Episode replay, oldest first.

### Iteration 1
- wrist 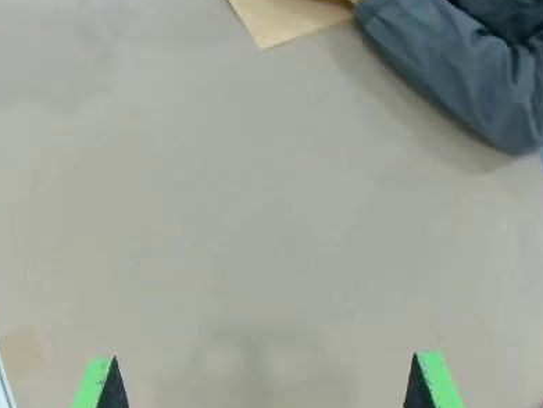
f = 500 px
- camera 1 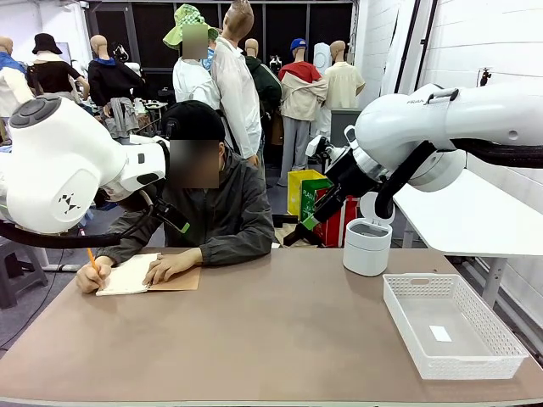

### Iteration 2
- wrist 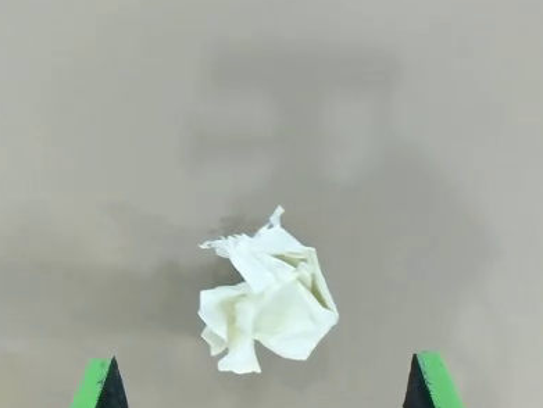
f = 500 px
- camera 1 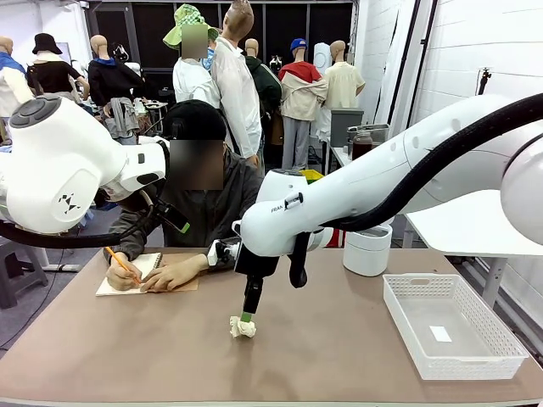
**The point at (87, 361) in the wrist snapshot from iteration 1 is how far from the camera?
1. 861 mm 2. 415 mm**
2


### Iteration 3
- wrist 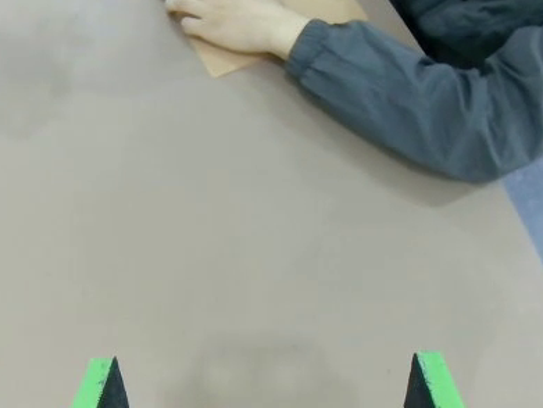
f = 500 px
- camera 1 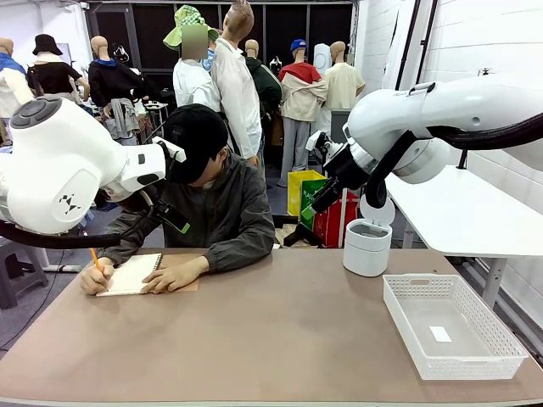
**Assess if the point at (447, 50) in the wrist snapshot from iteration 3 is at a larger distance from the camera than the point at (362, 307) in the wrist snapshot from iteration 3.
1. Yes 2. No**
1

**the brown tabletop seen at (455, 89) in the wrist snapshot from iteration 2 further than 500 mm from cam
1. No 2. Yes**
1

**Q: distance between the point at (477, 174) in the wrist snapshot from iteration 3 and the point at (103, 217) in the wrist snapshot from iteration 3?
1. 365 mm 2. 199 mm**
1

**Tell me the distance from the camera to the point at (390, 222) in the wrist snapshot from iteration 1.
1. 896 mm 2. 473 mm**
2

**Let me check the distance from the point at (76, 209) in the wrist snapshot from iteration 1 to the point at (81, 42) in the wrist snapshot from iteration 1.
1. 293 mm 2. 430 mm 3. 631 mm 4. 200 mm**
4

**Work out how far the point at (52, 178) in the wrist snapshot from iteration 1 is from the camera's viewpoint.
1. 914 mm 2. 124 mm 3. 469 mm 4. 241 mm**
3

